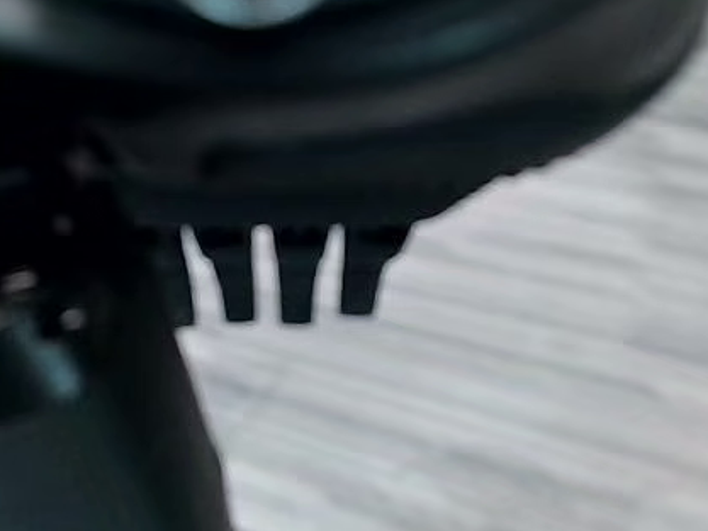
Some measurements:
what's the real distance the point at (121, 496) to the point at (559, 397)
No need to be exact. approximately 60cm
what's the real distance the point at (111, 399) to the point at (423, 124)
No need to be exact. approximately 5cm
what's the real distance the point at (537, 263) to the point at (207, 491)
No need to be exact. approximately 63cm
